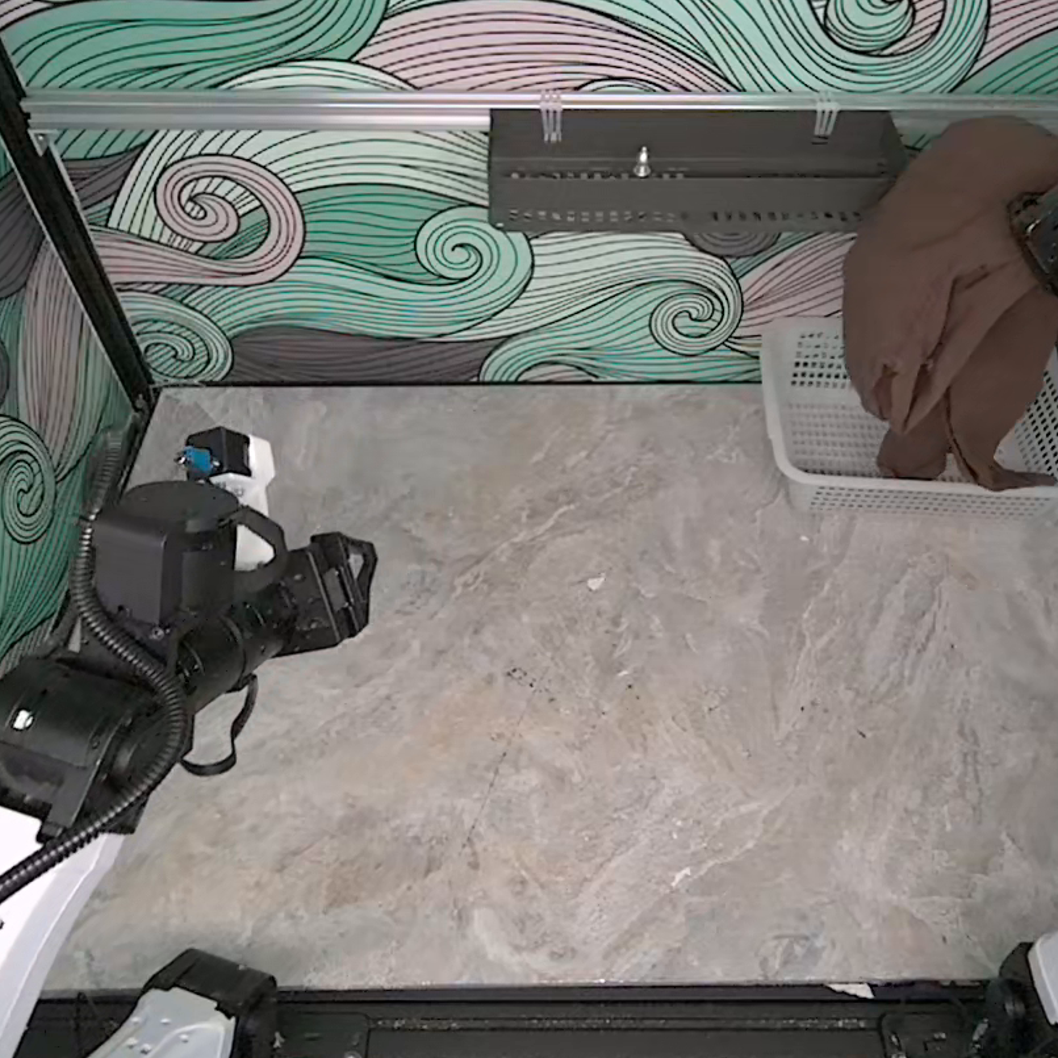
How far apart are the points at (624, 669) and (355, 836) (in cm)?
30.7
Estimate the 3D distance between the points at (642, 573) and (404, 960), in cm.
45.9
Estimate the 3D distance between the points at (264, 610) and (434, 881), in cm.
40.9
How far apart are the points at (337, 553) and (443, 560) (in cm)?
47.3
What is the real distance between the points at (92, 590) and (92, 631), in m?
0.021
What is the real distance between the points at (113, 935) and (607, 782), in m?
0.450
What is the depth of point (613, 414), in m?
1.227
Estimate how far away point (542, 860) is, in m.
0.859
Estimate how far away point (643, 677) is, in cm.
98.7
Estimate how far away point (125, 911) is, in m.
0.835
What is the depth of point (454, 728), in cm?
94.3
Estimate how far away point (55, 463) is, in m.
1.088
